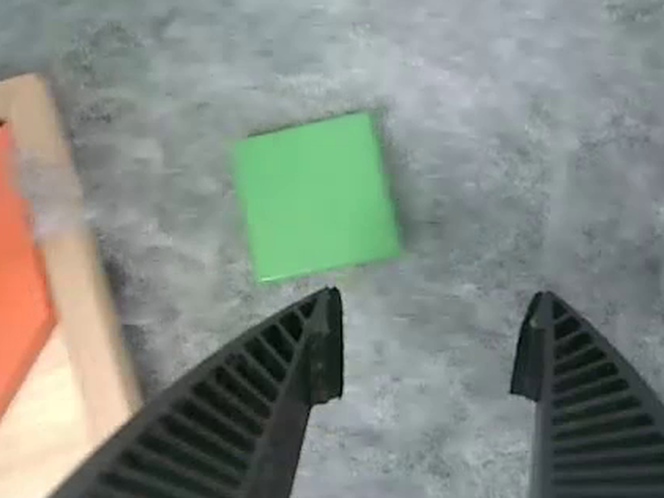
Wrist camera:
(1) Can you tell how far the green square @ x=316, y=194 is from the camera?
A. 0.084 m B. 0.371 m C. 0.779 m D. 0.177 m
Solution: D
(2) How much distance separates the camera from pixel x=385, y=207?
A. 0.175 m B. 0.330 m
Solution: A
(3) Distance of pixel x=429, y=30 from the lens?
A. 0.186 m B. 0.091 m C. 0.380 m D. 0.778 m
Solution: A
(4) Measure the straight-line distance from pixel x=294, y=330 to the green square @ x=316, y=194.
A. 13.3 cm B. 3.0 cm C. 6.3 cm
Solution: C
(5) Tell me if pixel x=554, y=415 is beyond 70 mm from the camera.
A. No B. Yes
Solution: B
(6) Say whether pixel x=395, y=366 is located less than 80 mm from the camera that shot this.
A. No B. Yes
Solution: A
